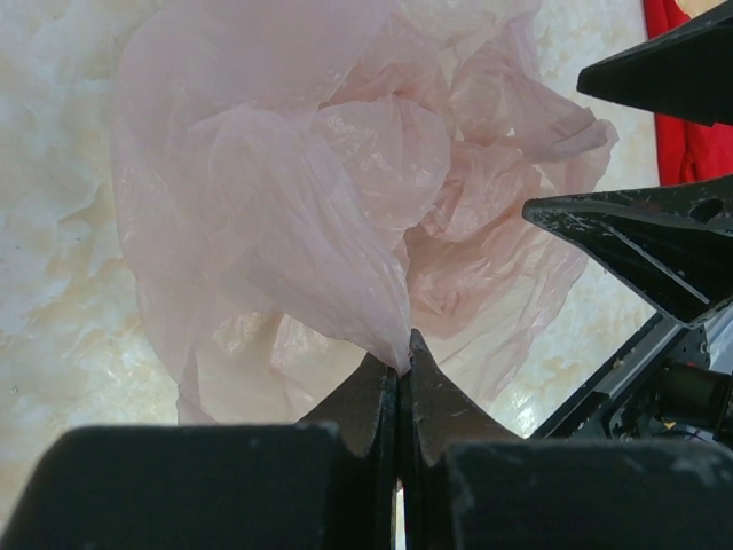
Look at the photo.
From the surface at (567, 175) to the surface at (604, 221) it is 5.9 centimeters.
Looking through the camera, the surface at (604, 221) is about 17.8 centimeters away.
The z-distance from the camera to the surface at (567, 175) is 23.0 centimeters.
